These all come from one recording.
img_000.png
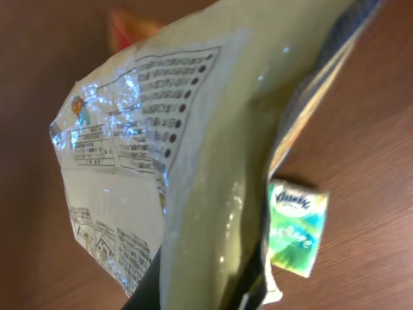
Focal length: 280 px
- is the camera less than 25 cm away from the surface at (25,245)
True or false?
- false
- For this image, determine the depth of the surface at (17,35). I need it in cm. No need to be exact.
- 36 cm
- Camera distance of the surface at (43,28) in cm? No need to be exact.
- 35 cm
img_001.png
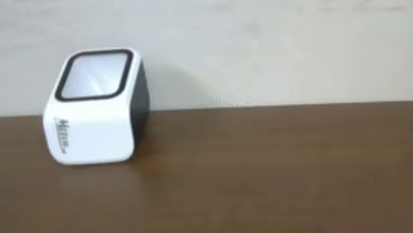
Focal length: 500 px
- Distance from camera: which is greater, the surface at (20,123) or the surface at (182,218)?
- the surface at (20,123)
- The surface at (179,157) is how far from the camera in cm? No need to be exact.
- 54 cm
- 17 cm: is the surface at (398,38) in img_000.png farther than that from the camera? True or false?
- true
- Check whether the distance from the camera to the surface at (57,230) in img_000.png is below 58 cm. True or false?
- true
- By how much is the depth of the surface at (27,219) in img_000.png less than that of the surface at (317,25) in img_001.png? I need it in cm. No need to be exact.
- 21 cm
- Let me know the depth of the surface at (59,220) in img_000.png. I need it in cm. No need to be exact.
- 36 cm
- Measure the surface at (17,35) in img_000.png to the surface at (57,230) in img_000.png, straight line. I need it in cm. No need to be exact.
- 27 cm
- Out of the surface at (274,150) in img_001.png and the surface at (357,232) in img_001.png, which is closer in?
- the surface at (357,232) in img_001.png
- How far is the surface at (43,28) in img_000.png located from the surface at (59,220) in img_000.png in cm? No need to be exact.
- 26 cm
